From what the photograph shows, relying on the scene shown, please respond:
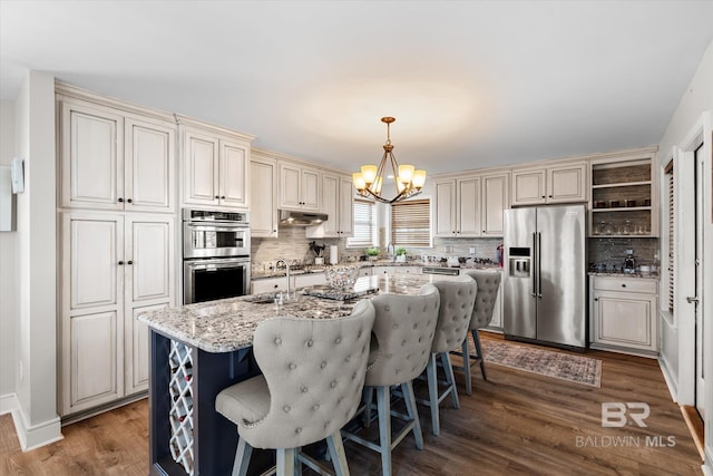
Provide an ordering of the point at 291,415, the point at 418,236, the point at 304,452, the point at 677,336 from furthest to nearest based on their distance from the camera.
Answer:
the point at 418,236 → the point at 677,336 → the point at 304,452 → the point at 291,415

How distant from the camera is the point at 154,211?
3.02 metres

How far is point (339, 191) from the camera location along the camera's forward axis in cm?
549

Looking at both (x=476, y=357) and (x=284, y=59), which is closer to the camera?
(x=284, y=59)

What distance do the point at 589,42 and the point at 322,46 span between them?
1503mm

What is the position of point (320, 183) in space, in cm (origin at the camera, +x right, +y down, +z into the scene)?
(-52, -78, 512)

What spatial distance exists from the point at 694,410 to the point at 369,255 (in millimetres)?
4563

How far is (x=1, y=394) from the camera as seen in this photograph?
2830 millimetres

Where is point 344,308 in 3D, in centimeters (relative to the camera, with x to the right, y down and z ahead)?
(-7, 42, 213)

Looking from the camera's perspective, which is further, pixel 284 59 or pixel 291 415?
pixel 284 59

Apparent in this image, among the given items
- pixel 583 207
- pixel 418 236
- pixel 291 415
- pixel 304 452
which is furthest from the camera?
pixel 418 236

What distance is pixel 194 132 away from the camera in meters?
3.29

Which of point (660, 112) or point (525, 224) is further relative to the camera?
point (525, 224)

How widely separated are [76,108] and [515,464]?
12.4ft

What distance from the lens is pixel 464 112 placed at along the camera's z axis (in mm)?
3031

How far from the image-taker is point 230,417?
4.98ft

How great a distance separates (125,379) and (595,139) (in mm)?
5078

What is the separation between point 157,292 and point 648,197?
5645mm

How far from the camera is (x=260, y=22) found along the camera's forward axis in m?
1.82

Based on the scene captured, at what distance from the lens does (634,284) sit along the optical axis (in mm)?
4113

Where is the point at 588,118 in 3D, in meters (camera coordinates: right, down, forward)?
(2.09, -1.07, 3.22)

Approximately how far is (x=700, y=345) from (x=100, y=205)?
4.61 metres

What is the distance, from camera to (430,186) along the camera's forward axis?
6.29m
